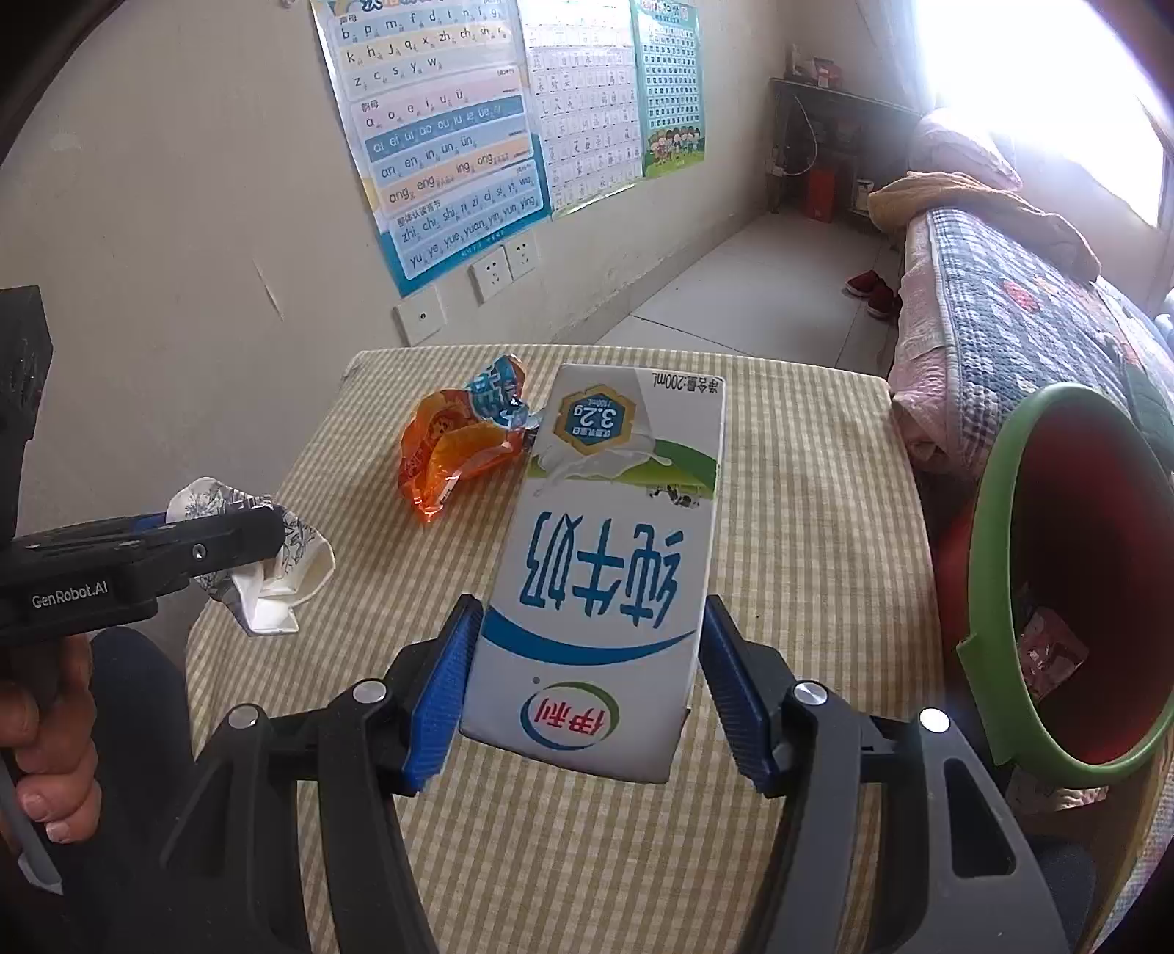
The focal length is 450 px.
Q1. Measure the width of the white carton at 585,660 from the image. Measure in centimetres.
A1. 4.9

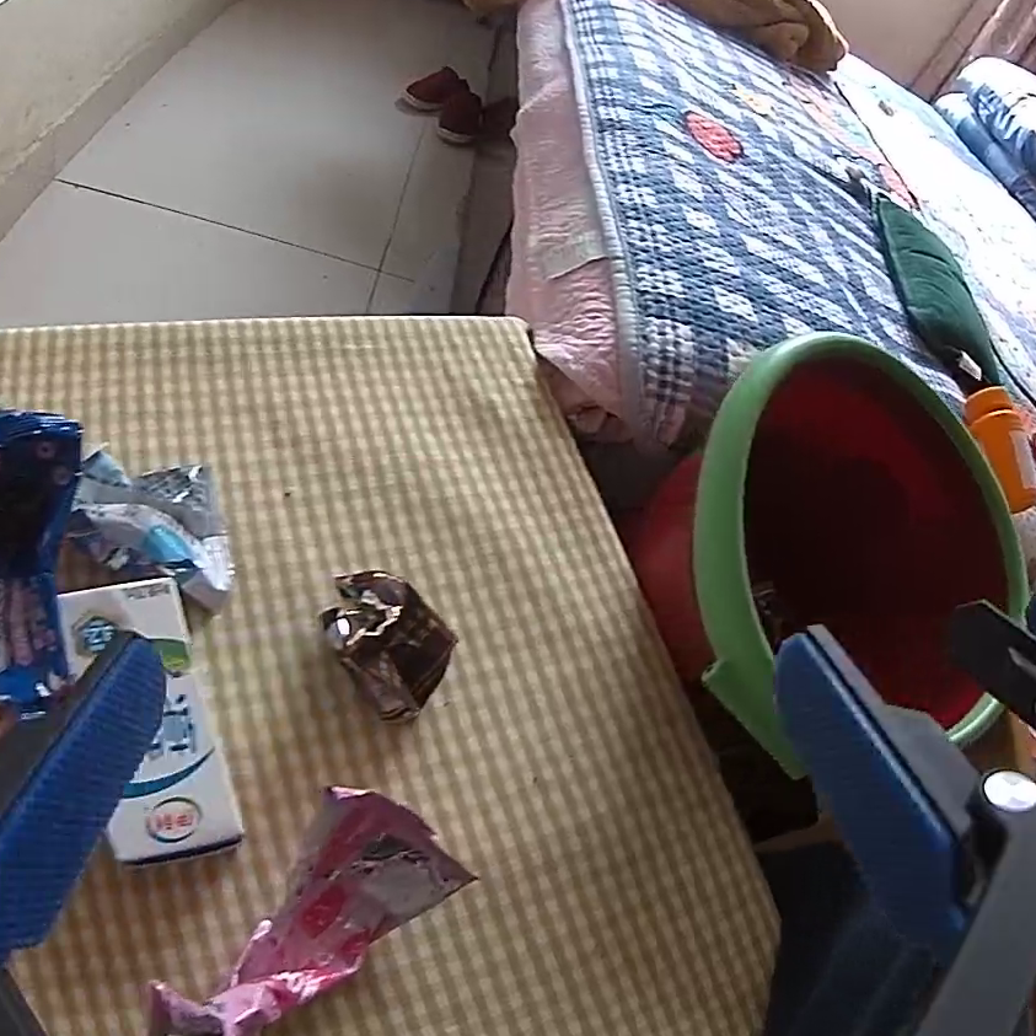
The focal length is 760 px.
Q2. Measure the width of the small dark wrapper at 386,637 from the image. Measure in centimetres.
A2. 6.6

